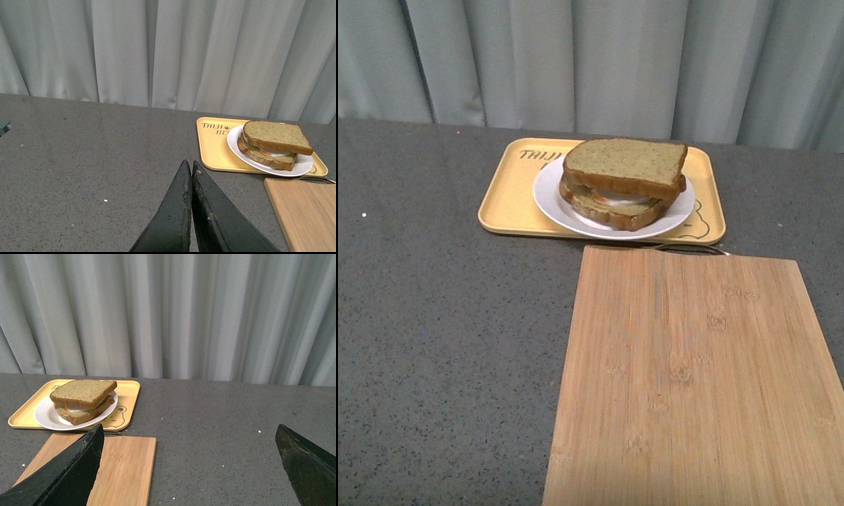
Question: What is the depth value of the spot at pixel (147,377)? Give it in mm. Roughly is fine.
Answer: Approximately 747 mm.

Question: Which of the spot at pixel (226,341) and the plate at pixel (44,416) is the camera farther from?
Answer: The spot at pixel (226,341).

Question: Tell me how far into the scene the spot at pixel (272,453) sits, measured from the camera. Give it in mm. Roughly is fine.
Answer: Approximately 441 mm.

